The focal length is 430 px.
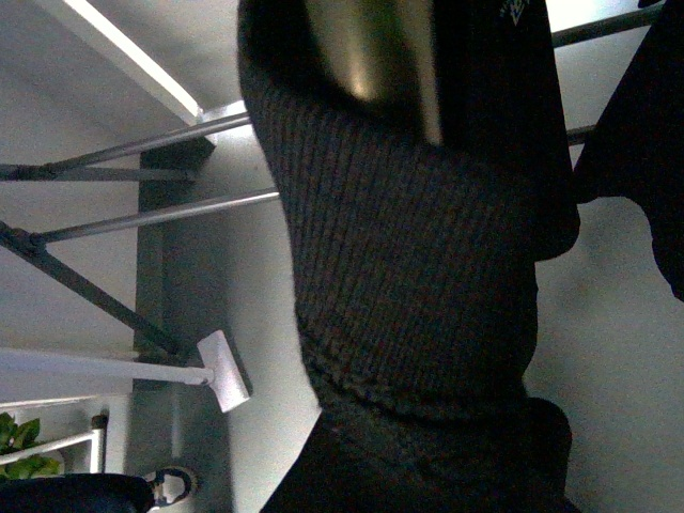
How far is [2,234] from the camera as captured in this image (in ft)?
2.781

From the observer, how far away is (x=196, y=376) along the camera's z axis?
3.972 ft

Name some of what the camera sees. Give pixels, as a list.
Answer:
- green plant [21,445]

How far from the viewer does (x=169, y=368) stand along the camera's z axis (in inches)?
44.08

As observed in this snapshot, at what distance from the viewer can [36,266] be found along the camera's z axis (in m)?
0.908
